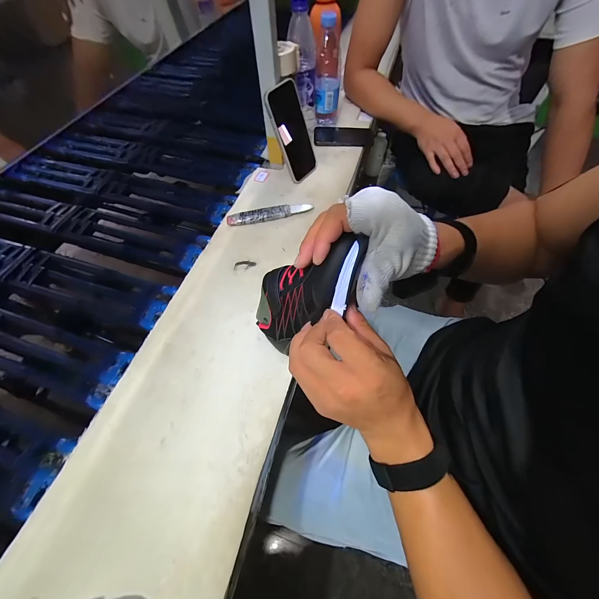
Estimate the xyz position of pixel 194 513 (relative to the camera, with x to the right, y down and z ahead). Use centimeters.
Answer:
(-11.4, 23.3, 27.6)

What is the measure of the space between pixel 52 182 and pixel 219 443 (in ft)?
2.719

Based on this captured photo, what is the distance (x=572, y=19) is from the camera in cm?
49.6

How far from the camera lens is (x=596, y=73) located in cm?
51.3

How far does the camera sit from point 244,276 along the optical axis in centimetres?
43.0

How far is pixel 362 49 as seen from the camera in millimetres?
634

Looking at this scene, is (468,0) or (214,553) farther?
(468,0)

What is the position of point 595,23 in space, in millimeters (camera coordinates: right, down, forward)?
(567, -529, 485)

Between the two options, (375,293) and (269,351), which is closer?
(375,293)

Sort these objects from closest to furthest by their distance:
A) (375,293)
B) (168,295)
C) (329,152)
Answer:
(375,293) < (168,295) < (329,152)

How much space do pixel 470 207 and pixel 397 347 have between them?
0.530 metres

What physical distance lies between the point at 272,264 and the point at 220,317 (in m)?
0.125

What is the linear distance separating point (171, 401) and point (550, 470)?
385mm

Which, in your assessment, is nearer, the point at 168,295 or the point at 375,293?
the point at 375,293

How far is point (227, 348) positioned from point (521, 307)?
0.553 m

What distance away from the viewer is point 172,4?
0.399 meters

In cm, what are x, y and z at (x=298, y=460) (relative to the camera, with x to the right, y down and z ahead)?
(-0.1, 32.3, 50.8)

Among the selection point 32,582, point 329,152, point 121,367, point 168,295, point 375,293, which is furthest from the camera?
point 329,152

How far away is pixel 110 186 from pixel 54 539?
713 mm

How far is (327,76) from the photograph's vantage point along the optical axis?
594 mm

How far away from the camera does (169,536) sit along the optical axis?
0.266m

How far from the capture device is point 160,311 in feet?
1.560

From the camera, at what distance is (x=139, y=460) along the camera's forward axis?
0.995 ft
